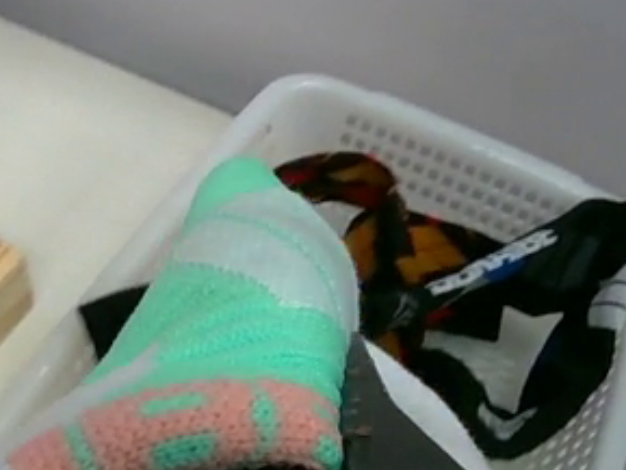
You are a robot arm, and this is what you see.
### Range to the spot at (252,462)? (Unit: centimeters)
Approx. 8.7 centimeters

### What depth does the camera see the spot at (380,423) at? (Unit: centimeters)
Approx. 10.1 centimeters

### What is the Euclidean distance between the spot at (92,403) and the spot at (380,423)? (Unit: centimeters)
Approx. 3.4 centimeters

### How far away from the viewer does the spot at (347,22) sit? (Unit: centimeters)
Approx. 62.9 centimeters

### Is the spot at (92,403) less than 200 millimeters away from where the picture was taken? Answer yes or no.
Yes

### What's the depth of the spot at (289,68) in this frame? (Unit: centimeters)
Approx. 68.0 centimeters

